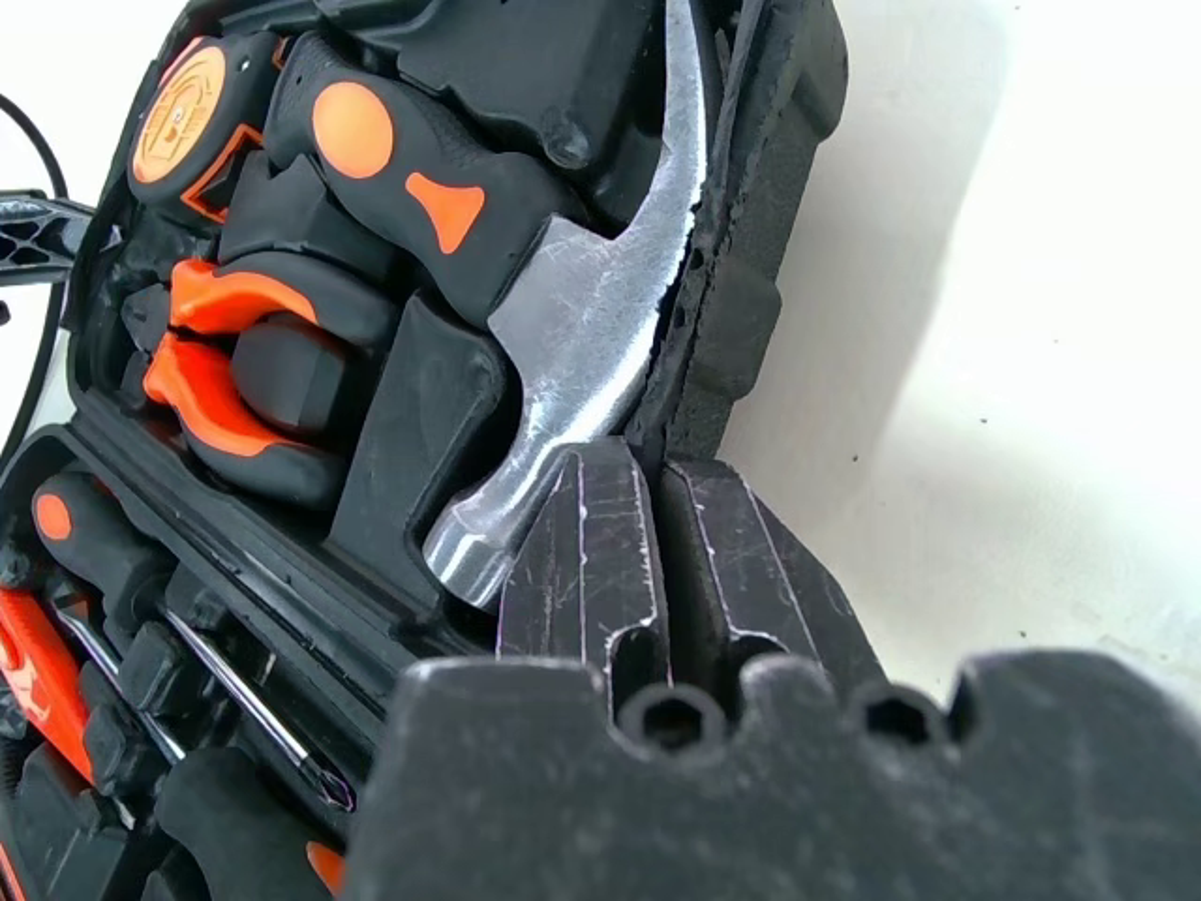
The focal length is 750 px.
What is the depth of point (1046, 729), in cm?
4.8
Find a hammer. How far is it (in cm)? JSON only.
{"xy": [582, 318], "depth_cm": 10.6}
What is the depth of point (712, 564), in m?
0.071
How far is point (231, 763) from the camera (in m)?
0.138
